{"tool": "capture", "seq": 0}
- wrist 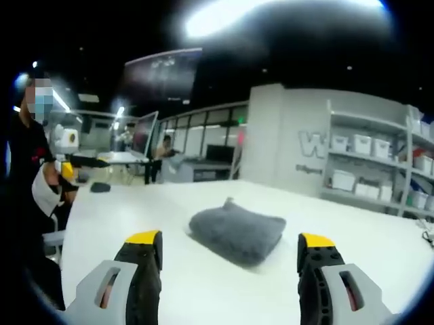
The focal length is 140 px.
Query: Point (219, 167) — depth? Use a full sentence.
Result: Point (219, 167) sits 2.81m from the camera.
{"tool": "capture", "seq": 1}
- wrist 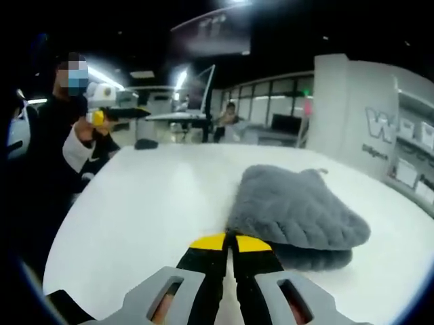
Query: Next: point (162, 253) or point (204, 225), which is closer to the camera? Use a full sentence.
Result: Depth-wise, of point (162, 253) and point (204, 225), the nearer is point (162, 253).
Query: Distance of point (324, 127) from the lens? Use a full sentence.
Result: Point (324, 127) has a depth from the camera of 2.24m.
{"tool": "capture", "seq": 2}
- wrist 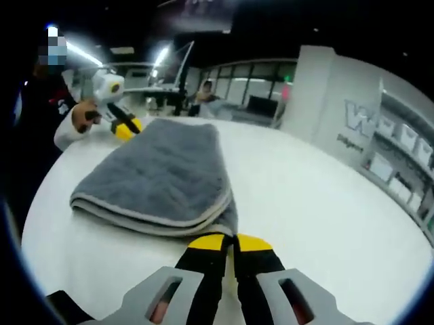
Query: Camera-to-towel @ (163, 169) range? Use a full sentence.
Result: The towel @ (163, 169) lies at roughly 0.16m from the camera.
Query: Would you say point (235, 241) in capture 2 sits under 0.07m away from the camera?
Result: no
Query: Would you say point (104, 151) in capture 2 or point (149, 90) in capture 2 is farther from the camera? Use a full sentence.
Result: Comparing point (104, 151) in capture 2 with point (149, 90) in capture 2, the object at greater depth is point (149, 90) in capture 2.
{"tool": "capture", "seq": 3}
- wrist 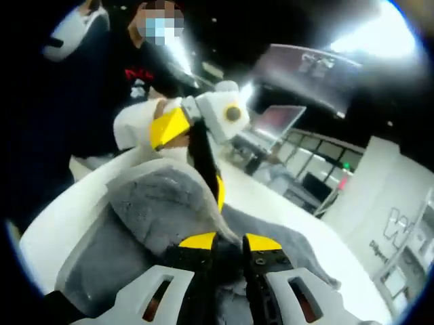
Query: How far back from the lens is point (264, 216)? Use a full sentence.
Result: The depth of point (264, 216) is 0.32m.
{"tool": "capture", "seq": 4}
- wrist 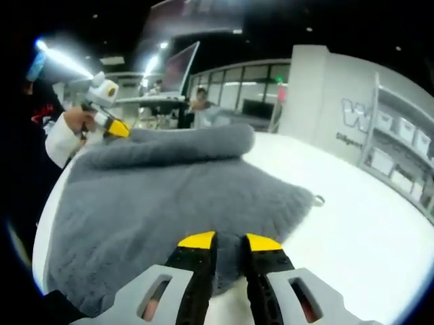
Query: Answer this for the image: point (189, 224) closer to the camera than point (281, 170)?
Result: yes
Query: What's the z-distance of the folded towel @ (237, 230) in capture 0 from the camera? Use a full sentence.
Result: Looking through the camera, the folded towel @ (237, 230) in capture 0 is about 0.28m away.
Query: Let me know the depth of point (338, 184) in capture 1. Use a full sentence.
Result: The distance between the camera and point (338, 184) in capture 1 comes out to 0.38m.
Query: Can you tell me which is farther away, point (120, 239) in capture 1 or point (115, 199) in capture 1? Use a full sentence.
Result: From the camera's viewpoint, the farther of point (120, 239) in capture 1 and point (115, 199) in capture 1 is point (115, 199) in capture 1.
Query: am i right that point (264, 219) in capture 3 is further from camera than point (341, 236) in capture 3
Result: no
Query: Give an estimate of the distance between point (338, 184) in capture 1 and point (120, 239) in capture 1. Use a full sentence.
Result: The estimated distance from point (120, 239) in capture 1 to point (338, 184) in capture 1 is 0.57m.
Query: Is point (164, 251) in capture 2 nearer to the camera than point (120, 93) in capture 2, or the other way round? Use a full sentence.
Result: Between point (120, 93) in capture 2 and point (164, 251) in capture 2, the one more in the foreground is point (164, 251) in capture 2.
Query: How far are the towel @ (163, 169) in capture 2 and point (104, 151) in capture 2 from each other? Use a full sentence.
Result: The distance separating the towel @ (163, 169) in capture 2 and point (104, 151) in capture 2 is roughly 0.17m.
